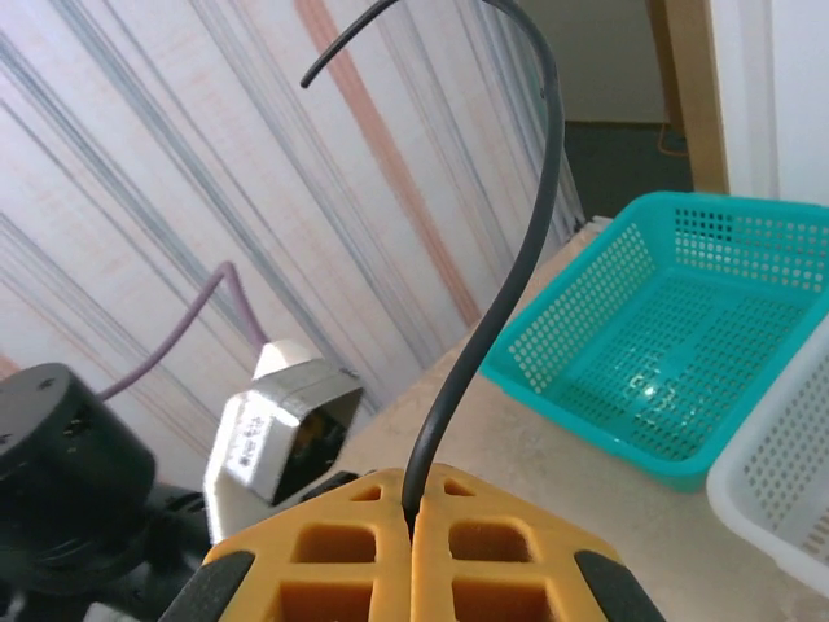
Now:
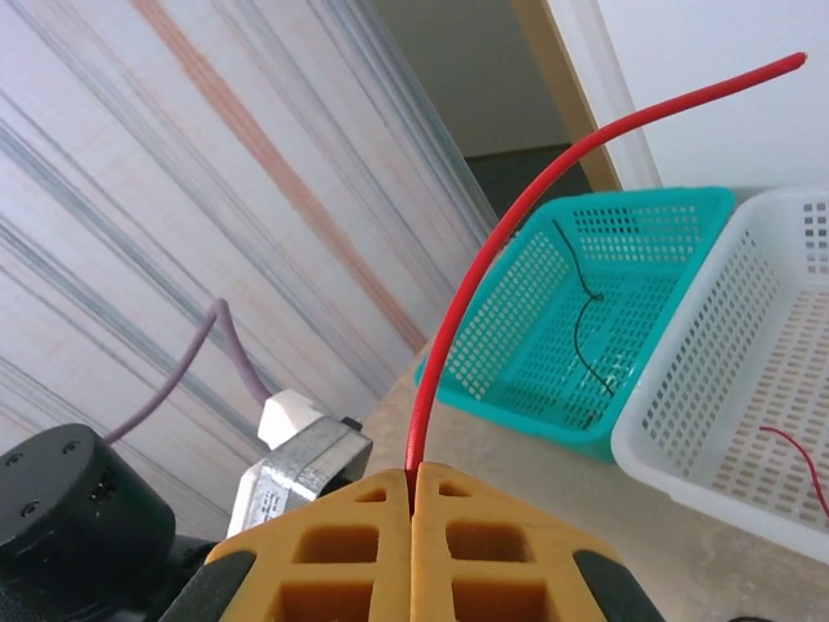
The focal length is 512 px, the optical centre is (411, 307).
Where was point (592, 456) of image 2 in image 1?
[662, 482]
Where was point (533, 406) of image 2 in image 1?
[597, 411]
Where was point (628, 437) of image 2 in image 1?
[727, 481]
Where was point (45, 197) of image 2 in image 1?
[120, 103]
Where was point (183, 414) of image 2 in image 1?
[228, 352]
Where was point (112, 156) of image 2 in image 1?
[194, 67]
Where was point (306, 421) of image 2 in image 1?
moved
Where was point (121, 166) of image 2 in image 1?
[202, 80]
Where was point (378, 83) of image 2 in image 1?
[484, 29]
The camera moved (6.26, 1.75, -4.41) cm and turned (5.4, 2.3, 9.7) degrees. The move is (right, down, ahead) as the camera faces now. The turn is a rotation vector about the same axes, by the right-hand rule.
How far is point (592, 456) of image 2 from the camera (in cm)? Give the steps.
In image 1: (662, 482)
Lens distortion: small
Corrected for the turn = (662, 482) rotated by (-5.4, -2.3, -9.7) degrees = (675, 489)
Shift in x = 675 - 592 = 83 px
Pixels from centre = 675 - 411 = 264 px
Depth = (focal length * move right - pixels from centre * move ahead) / shift = (512 * 6.26 - 264 * (-4.41)) / 83 = (3205.12 - (-1164.24)) / 83 = 4369.36 / 83 = 52.6 cm
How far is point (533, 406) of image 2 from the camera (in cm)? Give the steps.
In image 1: (597, 411)
Lens distortion: small
Corrected for the turn = (597, 411) rotated by (-5.4, -2.3, -9.7) degrees = (597, 429)
Shift in x = 597 - 533 = 64 px
Pixels from centre = 597 - 411 = 186 px
Depth = (focal length * move right - pixels from centre * move ahead) / shift = (512 * 6.26 - 186 * (-4.41)) / 64 = (3205.12 - (-820.26)) / 64 = 4025.38 / 64 = 62.9 cm
